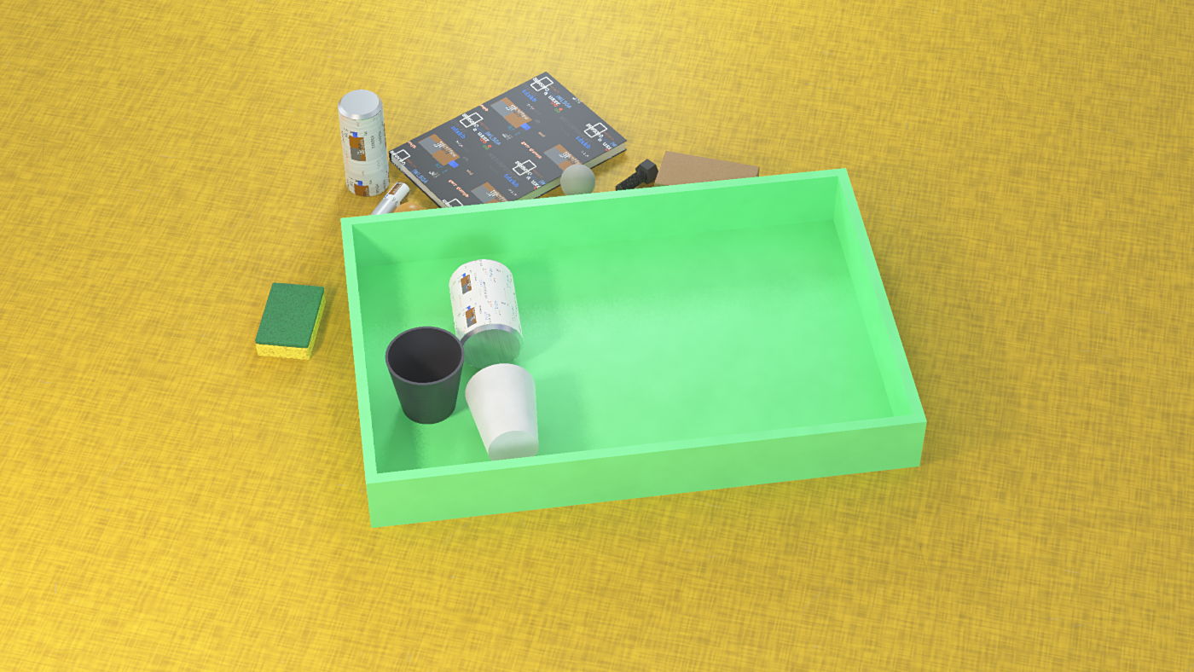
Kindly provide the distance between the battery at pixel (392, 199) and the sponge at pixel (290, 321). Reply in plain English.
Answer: The Euclidean distance from the battery at pixel (392, 199) to the sponge at pixel (290, 321) measures 0.23 m.
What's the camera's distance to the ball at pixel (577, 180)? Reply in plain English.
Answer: The scene depth at the ball at pixel (577, 180) is 2.72 m.
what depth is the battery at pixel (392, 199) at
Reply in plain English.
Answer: The distance from the camera to the battery at pixel (392, 199) comes out to 2.72 m.
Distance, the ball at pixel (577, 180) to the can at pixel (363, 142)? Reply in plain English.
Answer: The distance of the ball at pixel (577, 180) from the can at pixel (363, 142) is about 0.26 m.
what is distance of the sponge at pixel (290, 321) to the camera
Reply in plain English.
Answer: The distance from the camera to the sponge at pixel (290, 321) is 2.58 m.
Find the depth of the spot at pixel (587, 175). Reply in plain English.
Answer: The spot at pixel (587, 175) is at a depth of 2.73 m.
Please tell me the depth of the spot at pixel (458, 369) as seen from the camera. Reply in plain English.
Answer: Relative to the camera, the spot at pixel (458, 369) sits at a depth of 2.45 m.
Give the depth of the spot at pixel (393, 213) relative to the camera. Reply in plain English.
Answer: From where the picture was taken, the spot at pixel (393, 213) is about 2.63 m away.
